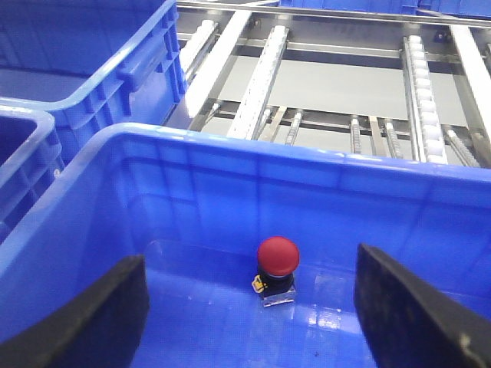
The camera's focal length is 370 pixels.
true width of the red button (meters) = 0.04
